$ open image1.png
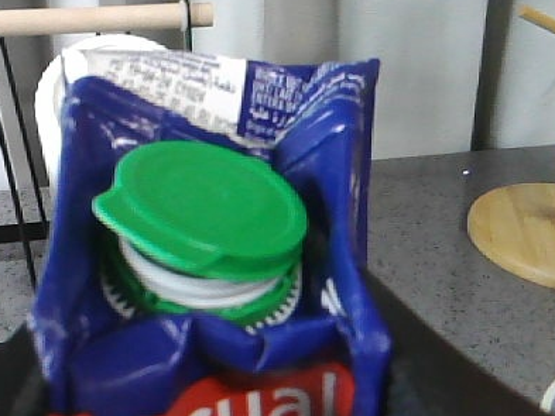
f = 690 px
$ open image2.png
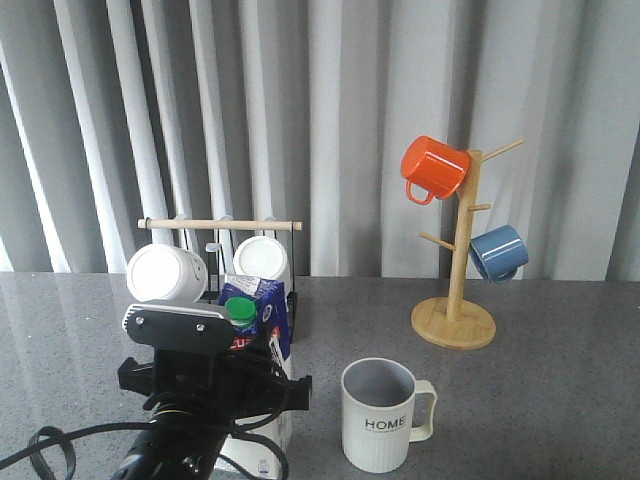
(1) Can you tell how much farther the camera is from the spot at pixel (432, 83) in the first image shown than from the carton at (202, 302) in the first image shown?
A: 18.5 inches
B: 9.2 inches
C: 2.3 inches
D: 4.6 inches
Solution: A
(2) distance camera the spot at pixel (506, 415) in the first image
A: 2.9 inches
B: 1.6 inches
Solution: A
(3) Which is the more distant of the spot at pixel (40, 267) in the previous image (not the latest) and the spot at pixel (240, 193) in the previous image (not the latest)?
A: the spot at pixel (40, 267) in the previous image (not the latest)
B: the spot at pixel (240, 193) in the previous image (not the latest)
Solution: A
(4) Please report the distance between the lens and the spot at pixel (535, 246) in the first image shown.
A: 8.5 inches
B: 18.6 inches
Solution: B
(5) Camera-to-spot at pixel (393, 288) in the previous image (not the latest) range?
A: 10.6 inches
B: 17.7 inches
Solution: B
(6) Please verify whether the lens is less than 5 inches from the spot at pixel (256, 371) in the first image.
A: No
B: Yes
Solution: B
